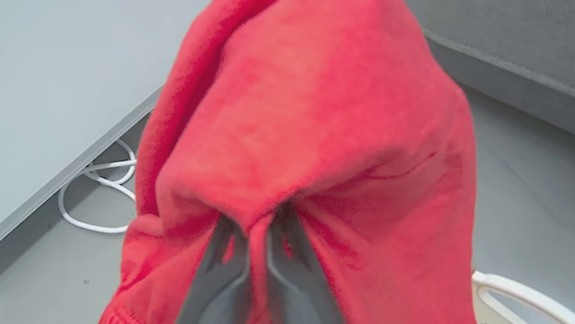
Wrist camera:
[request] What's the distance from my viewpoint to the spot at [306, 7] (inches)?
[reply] 3.9 inches.
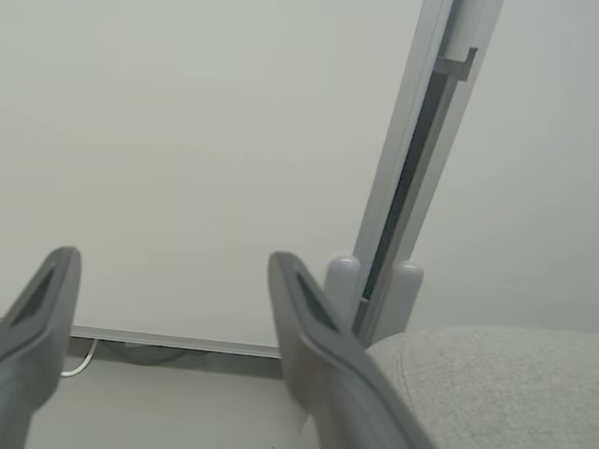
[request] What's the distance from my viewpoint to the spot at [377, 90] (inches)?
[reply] 21.9 inches.
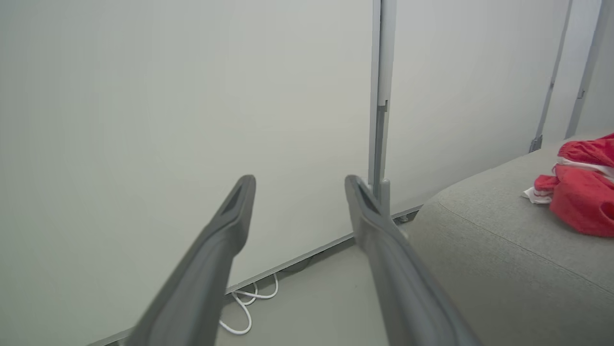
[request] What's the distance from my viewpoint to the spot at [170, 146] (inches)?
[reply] 18.3 inches.
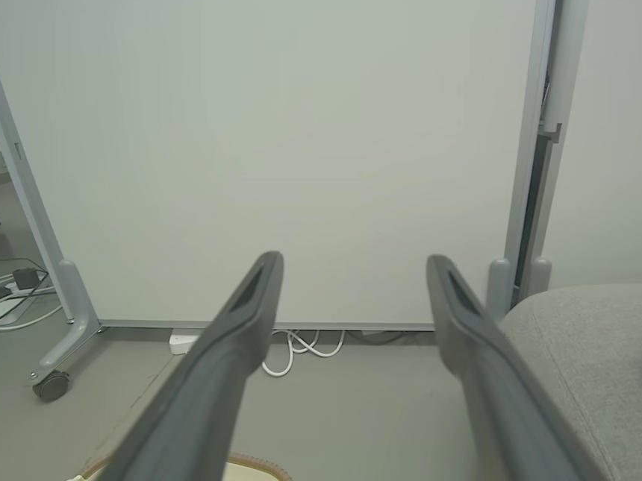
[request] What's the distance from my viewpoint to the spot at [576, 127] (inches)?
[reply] 22.8 inches.
